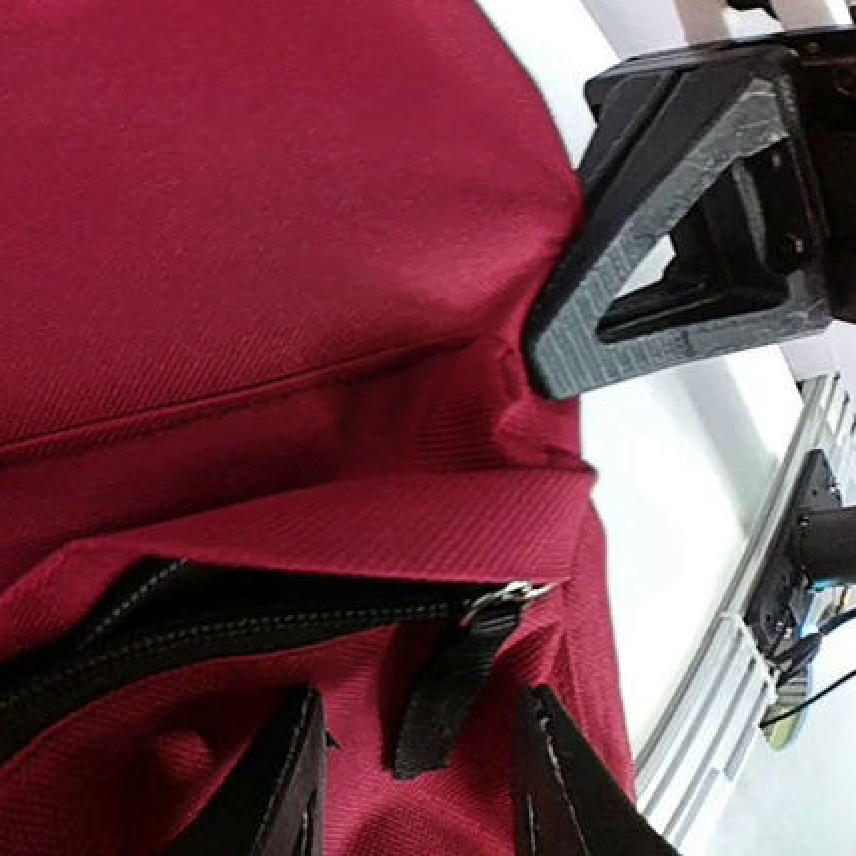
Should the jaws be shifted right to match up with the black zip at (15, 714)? no
